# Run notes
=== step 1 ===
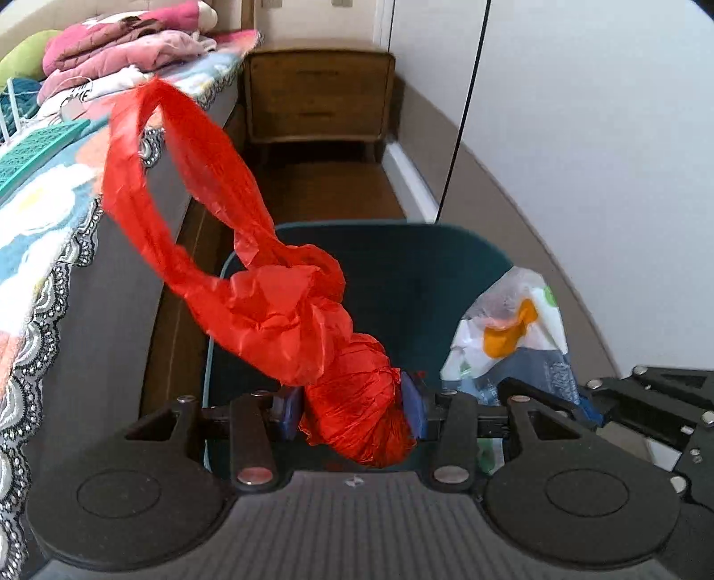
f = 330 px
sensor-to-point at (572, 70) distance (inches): 11.3
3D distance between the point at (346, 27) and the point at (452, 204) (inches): 38.8
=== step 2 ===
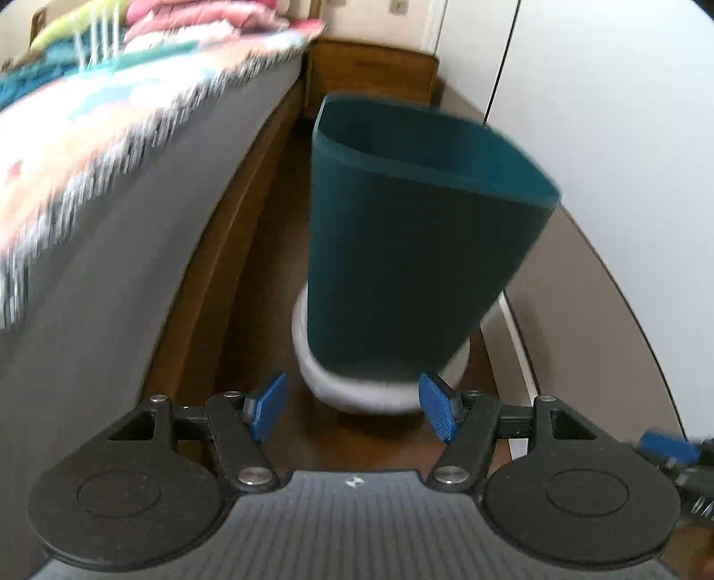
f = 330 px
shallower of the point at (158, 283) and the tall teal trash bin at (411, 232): tall teal trash bin at (411, 232)
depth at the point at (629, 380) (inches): 12.0
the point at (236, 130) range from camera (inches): 17.2
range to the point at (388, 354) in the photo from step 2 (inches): 13.9
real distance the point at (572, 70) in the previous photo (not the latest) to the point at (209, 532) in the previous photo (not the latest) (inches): 20.2
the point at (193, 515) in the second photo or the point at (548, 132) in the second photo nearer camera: point at (193, 515) in the second photo
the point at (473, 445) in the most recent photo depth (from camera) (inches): 2.7
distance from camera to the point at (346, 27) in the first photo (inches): 40.7
